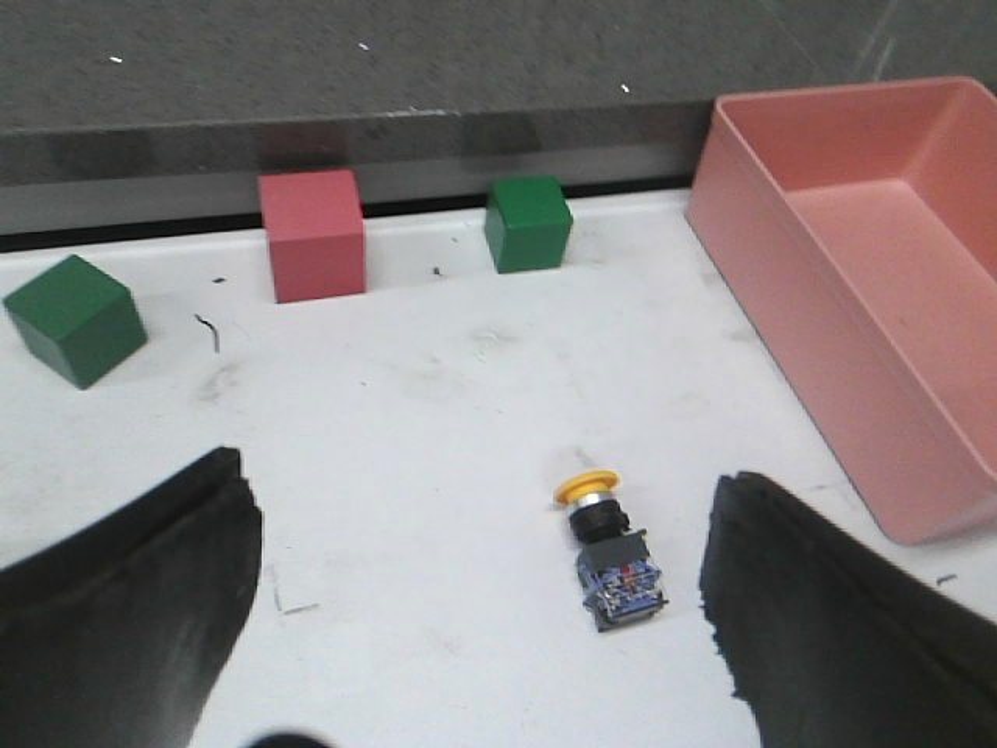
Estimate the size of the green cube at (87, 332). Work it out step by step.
Actual span ≈ 6.3 cm
Opposite edges: (43, 273), (112, 365)
Apparent span = √((112 − 43)² + (365 − 273)²) = 115 px
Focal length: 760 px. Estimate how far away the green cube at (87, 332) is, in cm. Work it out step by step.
Depth = focal length × actual span ÷ apparent span = 760 × 6.3 ÷ 115 = 41.6 cm
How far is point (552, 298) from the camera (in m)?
0.538
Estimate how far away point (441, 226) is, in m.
0.566
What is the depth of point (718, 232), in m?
0.560
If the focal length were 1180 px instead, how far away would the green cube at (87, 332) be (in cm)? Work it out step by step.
Depth = focal length × actual span ÷ apparent span = 1180 × 6.3 ÷ 115 = 64.6 cm
